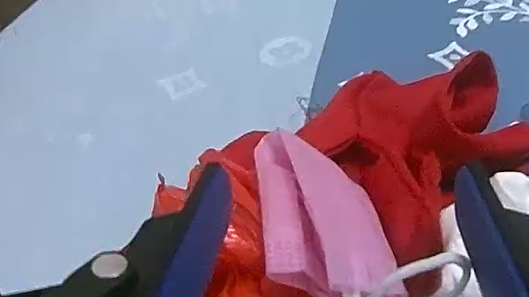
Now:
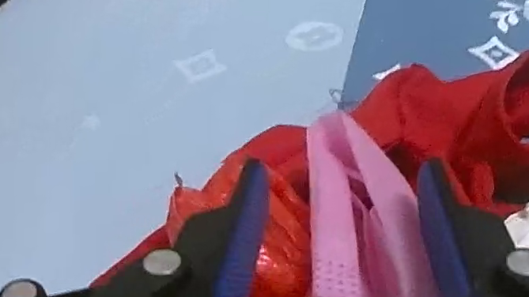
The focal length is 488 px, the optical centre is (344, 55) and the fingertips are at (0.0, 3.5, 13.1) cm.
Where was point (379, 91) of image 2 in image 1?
[339, 96]
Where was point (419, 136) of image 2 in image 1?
[375, 134]
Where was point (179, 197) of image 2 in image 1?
[162, 193]
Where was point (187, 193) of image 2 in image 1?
[170, 190]
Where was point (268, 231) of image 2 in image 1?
[237, 215]
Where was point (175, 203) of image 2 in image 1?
[159, 197]
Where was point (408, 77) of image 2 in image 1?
[366, 82]
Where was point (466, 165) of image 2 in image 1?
[416, 158]
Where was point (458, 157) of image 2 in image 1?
[409, 152]
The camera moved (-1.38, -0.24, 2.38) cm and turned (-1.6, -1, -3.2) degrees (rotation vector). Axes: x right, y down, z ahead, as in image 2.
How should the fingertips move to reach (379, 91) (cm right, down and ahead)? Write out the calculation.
Same point in image 1: (339, 96)
Lens distortion: small
With the camera's turn undone = (339, 96) rotated by (1.6, 1, 3.2) degrees = (346, 82)
Parallax in x = 346 - 379 = -33 px
Pixels from centre = 346 - 344 = 2 px
Depth = (focal length * move right - pixels from centre * move ahead) / parallax = (488 * (-1.38) - 2 * 2.38) / (-33) = (-673.44 - 4.76) / (-33) = -678.2 / (-33) = 20.6 cm
Right of the camera = (x - centre x) * depth / focal length = (379 - 344) * 20.6 / 488 = 1.5 cm
Down from the camera = (y - centre y) * depth / focal length = (91 - 55) * 20.6 / 488 = 1.5 cm
Offset = (right, down, depth) - fingertips = (1.5, 1.5, 20.6) - (0.0, 3.5, 13.1) = (1.5, -2.0, 7.5) cm
Between the fingers? no
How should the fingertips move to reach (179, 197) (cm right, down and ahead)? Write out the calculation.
Same point in image 1: (162, 193)
Lens distortion: significant, but it mostly cancels in the depth
With the camera's turn undone = (162, 193) rotated by (1.6, 1, 3.2) degrees = (166, 168)
Parallax in y = 168 - 197 = -29 px
Pixels from centre = 168 - 55 = 113 px
Depth = (focal length * move down - pixels from centre * move ahead) / parallax = (488 * (-0.24) - 113 * 2.38) / (-29) = (-117.12 - 268.94) / (-29) = -386.06 / (-29) = 13.3 cm
Right of the camera ~ -4.8 cm
Down from the camera ~ 4.2 cm
Offset = (right, down, depth) - fingertips = (-4.8, 4.2, 13.3) - (0.0, 3.5, 13.1) = (-4.8, 0.7, 0.2) cm
Between the fingers? maybe
